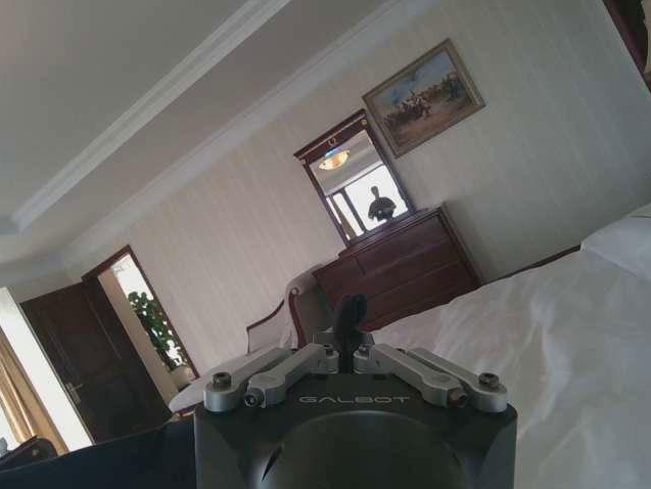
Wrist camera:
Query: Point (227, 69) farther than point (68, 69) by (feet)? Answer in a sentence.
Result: The distance from the camera to point (227, 69) exceeds that to point (68, 69) by 2.1 feet.
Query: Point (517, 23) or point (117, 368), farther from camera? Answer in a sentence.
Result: Of point (517, 23) and point (117, 368), the more distant from the viewpoint is point (117, 368).
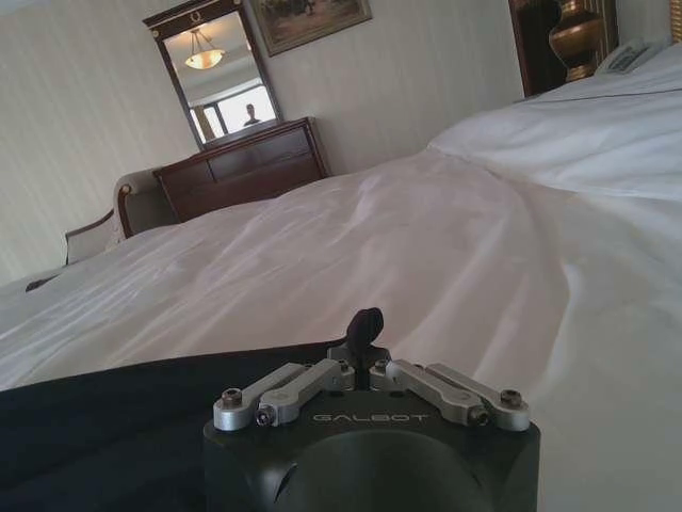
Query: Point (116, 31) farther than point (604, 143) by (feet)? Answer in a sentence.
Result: The distance from the camera to point (116, 31) exceeds that to point (604, 143) by 8.5 feet.
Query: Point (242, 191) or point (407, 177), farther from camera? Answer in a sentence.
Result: Of point (242, 191) and point (407, 177), the more distant from the viewpoint is point (242, 191).
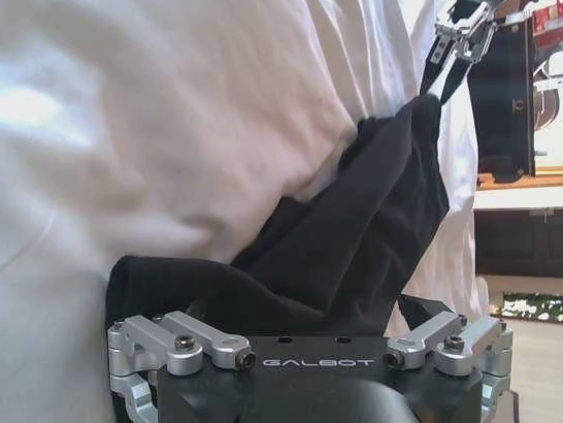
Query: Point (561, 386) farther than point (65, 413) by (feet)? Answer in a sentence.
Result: The distance from the camera to point (561, 386) exceeds that to point (65, 413) by 11.0 feet.
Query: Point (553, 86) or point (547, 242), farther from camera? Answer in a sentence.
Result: Of point (553, 86) and point (547, 242), the more distant from the viewpoint is point (547, 242).
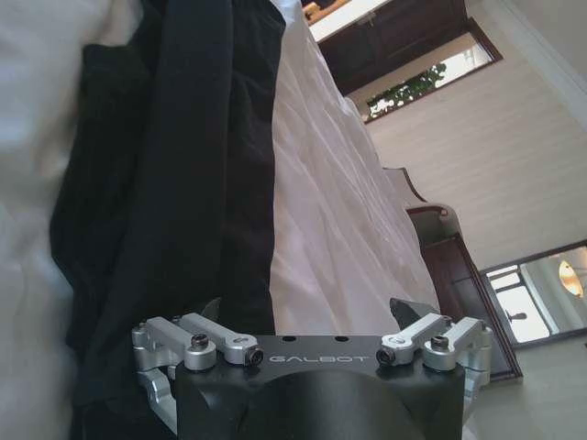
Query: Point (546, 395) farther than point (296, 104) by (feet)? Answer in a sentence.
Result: The distance from the camera to point (546, 395) exceeds that to point (296, 104) by 7.1 feet.
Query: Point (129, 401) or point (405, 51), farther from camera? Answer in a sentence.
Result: Of point (129, 401) and point (405, 51), the more distant from the viewpoint is point (405, 51).
